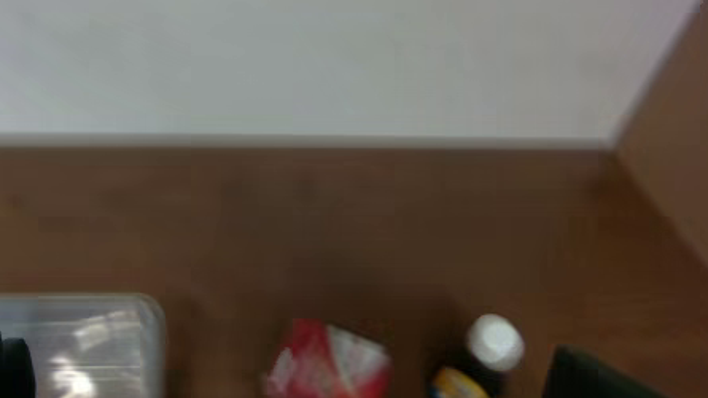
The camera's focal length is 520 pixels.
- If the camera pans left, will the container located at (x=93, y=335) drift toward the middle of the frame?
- yes
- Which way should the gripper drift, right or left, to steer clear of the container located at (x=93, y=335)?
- right
